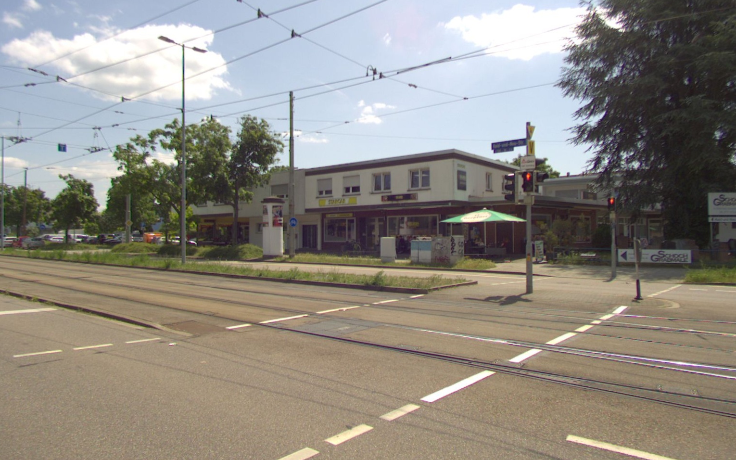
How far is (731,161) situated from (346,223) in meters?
25.8

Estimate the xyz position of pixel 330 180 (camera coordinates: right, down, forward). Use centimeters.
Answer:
(-303, -389, 3848)

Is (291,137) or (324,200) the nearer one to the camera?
(291,137)

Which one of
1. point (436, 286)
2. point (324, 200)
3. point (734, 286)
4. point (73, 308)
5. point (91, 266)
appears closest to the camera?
point (73, 308)

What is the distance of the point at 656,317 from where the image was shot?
9.31 metres

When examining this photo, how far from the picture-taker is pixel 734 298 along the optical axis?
12.7m

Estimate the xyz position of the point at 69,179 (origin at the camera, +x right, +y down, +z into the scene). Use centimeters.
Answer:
(-3852, -633, 5963)

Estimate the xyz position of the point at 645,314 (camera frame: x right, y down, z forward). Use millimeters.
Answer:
(5281, 1569, 9525)

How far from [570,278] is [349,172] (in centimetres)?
2085

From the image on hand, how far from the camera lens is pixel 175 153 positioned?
3570 centimetres

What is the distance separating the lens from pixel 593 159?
32744mm

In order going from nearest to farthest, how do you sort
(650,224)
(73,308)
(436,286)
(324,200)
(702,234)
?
(73,308) → (436,286) → (702,234) → (324,200) → (650,224)

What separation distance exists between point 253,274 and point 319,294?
5532 mm

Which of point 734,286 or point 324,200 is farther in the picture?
point 324,200

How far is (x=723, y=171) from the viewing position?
91.5ft

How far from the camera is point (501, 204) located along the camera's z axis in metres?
32.8

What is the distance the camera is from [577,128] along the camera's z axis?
3131 cm

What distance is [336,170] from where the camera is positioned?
37.9 metres

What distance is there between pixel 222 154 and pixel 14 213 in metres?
53.6

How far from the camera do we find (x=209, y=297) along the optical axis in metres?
12.0

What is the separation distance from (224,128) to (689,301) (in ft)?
104

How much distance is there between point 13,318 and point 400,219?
104 feet

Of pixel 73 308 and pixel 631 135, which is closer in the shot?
pixel 73 308
